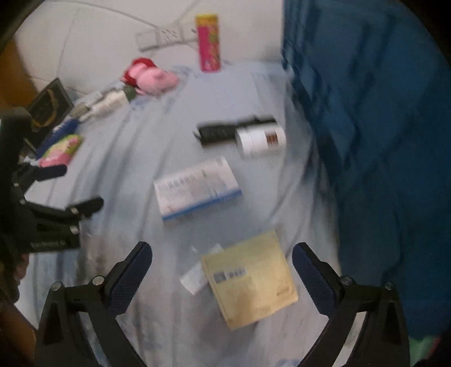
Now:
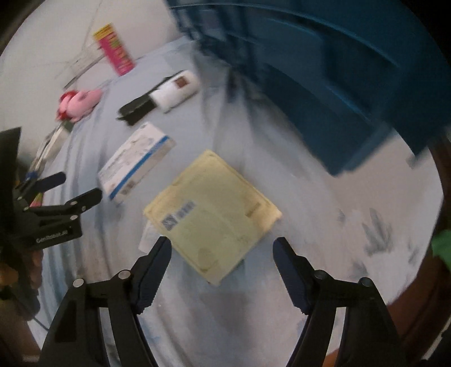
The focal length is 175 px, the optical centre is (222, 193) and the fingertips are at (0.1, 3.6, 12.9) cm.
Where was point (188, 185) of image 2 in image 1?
[246, 254]
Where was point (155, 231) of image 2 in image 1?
[202, 276]
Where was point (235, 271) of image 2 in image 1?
[248, 327]
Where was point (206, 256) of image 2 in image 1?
[236, 311]
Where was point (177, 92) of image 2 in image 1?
[264, 147]
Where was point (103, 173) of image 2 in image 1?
[161, 188]
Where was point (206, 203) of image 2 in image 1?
[253, 274]
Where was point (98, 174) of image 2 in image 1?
[155, 183]
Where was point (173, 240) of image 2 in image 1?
[216, 291]
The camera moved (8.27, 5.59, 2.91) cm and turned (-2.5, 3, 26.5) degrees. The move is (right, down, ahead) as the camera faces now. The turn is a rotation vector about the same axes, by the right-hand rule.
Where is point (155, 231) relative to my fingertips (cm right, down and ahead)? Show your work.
In image 1: (202, 276)
Lens distortion: too large to triangulate
Depth by eye ≈ 17.6 cm
Right of the camera ≈ -7.2 cm
Down from the camera ≈ 4.2 cm
From the fingertips = (right, down, depth) - fingertips = (-7.2, 4.2, 17.6) - (0.1, 3.6, 12.9) = (-7.3, 0.6, 4.7) cm
Would the fingertips close on that exact spot? no
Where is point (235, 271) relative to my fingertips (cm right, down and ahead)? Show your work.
In image 1: (248, 327)
Lens distortion: too large to triangulate
Depth by eye ≈ 16.2 cm
Right of the camera ≈ 1.4 cm
Down from the camera ≈ 7.9 cm
From the fingertips = (right, down, depth) - fingertips = (1.4, 7.9, 16.2) - (0.1, 3.6, 12.9) = (1.3, 4.3, 3.3) cm
Would the fingertips close on that exact spot? no
